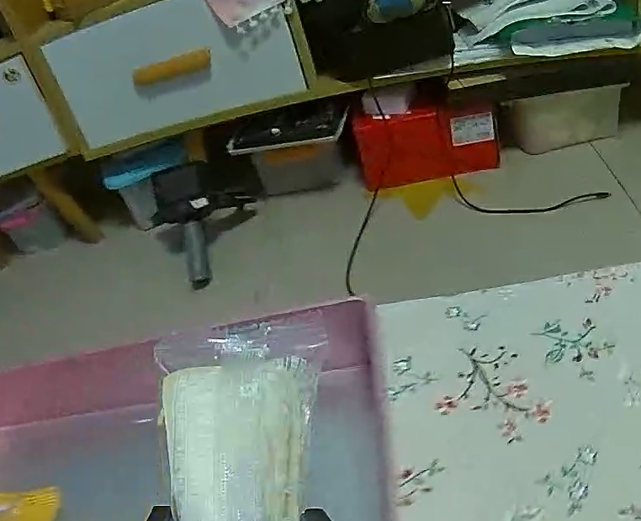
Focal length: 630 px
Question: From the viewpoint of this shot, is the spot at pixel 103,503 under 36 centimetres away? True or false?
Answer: true

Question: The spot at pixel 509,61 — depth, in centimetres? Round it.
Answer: about 87 centimetres

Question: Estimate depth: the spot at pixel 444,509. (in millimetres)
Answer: about 245 millimetres

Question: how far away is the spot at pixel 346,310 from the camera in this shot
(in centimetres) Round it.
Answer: about 29 centimetres

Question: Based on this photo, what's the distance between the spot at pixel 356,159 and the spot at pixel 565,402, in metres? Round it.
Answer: about 0.87 metres

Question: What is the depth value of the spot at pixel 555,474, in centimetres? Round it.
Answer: about 25 centimetres

